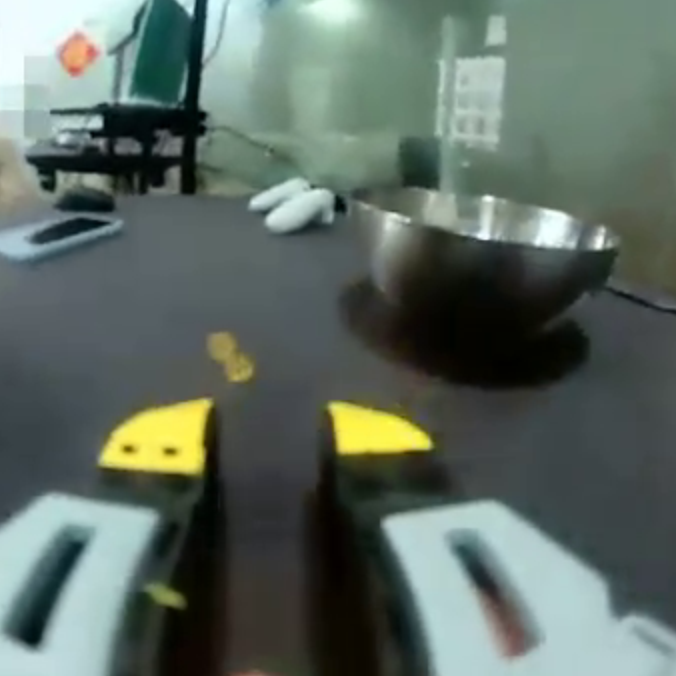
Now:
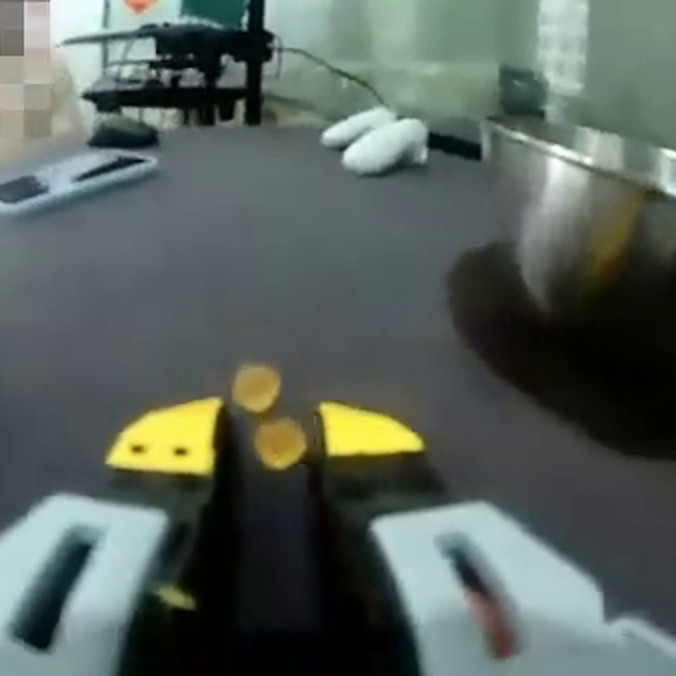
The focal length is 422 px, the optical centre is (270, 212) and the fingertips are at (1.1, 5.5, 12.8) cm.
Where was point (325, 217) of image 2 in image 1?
[253, 264]
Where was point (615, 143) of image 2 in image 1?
[449, 199]
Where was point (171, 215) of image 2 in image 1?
[135, 266]
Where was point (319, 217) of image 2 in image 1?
[249, 264]
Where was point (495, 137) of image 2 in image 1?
[353, 207]
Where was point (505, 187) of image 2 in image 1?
[363, 233]
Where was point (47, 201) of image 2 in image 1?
[38, 253]
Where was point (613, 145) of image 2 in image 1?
[447, 200]
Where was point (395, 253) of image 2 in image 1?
[303, 285]
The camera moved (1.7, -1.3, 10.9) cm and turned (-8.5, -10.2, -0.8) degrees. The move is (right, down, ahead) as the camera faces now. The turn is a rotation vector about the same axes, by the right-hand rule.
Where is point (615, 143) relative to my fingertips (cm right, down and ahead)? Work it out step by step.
Same point in image 1: (449, 199)
Lens distortion: too large to triangulate
Depth by eye ≈ 19.5 cm
Right of the camera ≈ 21.4 cm
Down from the camera ≈ -4.4 cm
Offset = (right, down, depth) - fingertips = (21.4, -4.4, 19.5) - (1.1, 5.5, 12.8) = (20.3, -9.9, 6.7) cm
If I closed now, would that point be between the fingertips? no
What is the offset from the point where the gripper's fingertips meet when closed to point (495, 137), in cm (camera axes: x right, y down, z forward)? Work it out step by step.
Same point in image 1: (353, 207)
Lens distortion: too large to triangulate
Depth by eye ≈ 13.9 cm
Right of the camera ≈ 8.3 cm
Down from the camera ≈ -2.8 cm
Offset = (right, down, depth) - fingertips = (8.3, -2.8, 13.9) - (1.1, 5.5, 12.8) = (7.2, -8.3, 1.1) cm
If I closed now, would that point be between the fingertips? no
